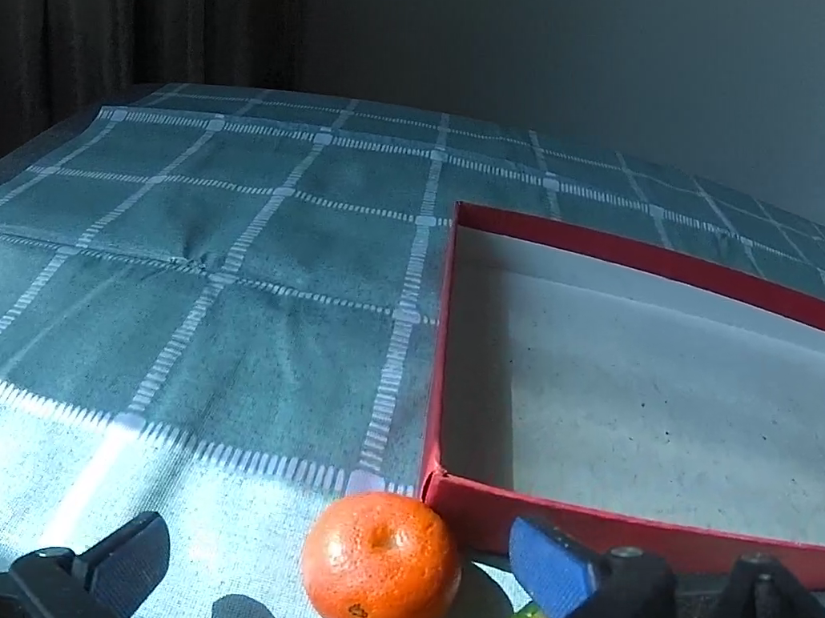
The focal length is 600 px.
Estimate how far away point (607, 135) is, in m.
1.02
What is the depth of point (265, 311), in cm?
27.4
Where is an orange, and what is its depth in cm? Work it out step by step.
Pixel: (377, 561)
Edges: (305, 589), (453, 544)
Size in pixels = √((453 - 305)² + (589 - 544)²) = 155 px
Actual size ≈ 4.2 cm
Distance from the camera = focal length × actual size / size in pixels = 600 × 4.2 / 155 = 16.3 cm
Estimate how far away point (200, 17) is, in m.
0.83
